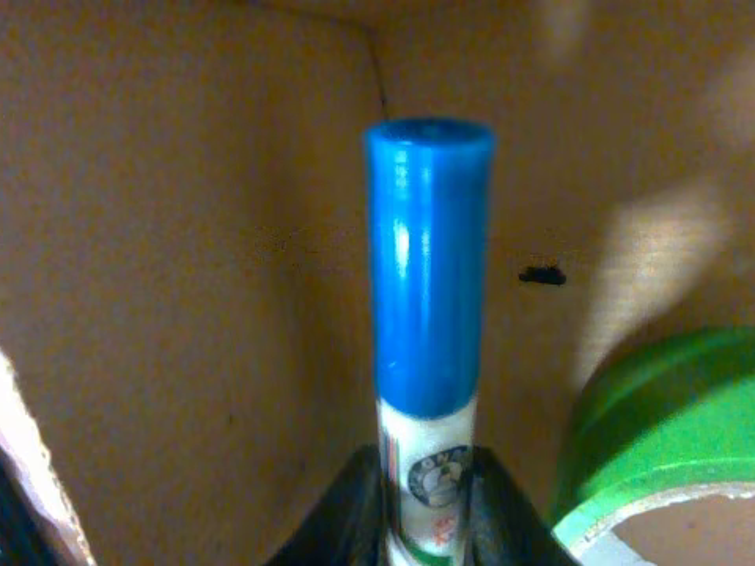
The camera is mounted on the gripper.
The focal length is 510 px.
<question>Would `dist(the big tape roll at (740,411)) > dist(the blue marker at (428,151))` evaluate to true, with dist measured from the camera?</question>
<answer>Yes</answer>
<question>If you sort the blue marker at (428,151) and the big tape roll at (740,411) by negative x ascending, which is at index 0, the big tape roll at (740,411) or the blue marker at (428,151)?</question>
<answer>The big tape roll</answer>
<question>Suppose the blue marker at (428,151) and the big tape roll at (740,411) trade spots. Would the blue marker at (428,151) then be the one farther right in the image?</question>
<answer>Yes</answer>
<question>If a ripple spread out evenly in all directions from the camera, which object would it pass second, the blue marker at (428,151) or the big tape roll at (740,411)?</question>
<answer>The big tape roll</answer>
